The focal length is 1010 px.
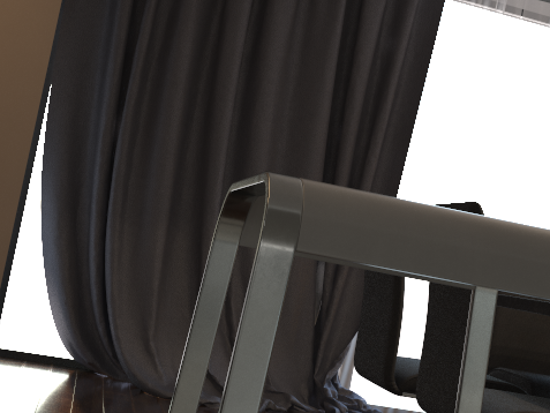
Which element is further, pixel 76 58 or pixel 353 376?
pixel 353 376

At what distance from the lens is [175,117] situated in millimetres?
5155

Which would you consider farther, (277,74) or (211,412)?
(277,74)

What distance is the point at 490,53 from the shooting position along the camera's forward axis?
5.94 metres

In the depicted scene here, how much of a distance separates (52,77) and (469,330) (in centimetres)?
422

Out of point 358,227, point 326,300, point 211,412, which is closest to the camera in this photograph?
point 358,227

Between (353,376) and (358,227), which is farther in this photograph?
(353,376)

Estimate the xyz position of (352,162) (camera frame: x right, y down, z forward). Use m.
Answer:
(0.43, -0.24, 5.55)

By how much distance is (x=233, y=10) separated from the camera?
525 centimetres

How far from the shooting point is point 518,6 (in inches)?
235

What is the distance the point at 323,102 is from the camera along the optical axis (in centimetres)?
543

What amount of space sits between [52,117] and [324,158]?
4.75 feet

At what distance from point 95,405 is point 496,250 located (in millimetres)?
3681

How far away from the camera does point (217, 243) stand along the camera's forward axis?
115 cm

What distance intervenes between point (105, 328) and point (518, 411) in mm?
3027

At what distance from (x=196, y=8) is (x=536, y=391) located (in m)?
2.67

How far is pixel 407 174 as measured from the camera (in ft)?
19.0

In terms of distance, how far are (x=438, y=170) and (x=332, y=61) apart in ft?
3.16

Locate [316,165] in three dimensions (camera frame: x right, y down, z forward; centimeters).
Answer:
(22, -22, 544)

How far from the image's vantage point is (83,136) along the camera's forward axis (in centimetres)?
524

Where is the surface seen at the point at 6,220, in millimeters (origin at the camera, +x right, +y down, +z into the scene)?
(-917, 48, 3505)

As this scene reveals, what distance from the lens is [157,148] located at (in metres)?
5.14

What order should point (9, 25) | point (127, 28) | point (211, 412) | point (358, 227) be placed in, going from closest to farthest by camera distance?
point (358, 227) → point (9, 25) → point (211, 412) → point (127, 28)
